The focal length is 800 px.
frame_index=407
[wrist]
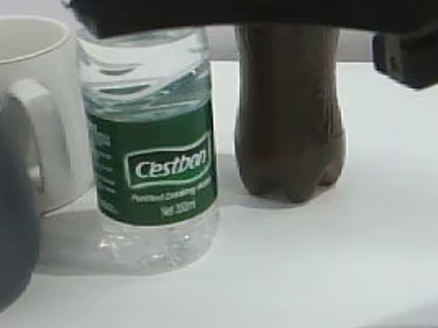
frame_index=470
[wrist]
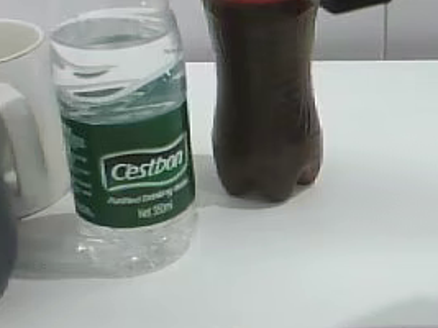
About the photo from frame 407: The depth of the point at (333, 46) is 41 cm.
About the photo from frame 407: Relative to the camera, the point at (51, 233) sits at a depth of 41 cm.
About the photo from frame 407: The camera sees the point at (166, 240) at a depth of 37 cm.
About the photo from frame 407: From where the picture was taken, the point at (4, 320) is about 35 cm away.
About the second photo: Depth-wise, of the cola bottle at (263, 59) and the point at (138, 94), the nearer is the point at (138, 94).
